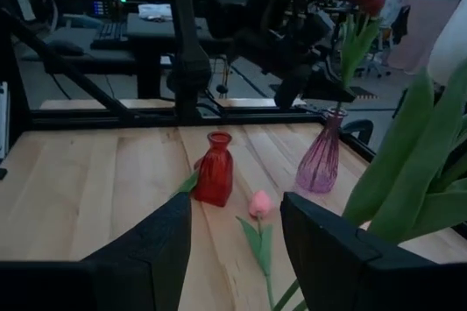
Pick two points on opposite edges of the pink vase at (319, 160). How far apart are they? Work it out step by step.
Physical size ≈ 14.7 cm
Endpoints: (312, 193), (332, 110)
Apparent size = √((332 − 312)² + (193 − 110)²) = 85 px
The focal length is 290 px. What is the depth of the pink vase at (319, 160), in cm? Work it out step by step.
Distance from the camera = focal length × physical size / apparent size = 290 × 14.7 / 85 = 50.2 cm
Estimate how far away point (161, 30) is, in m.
0.980
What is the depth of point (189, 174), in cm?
51.7
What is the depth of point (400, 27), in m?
4.273
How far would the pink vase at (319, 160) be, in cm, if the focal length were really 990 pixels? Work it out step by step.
Distance from the camera = focal length × physical size / apparent size = 990 × 14.7 / 85 = 171.2 cm
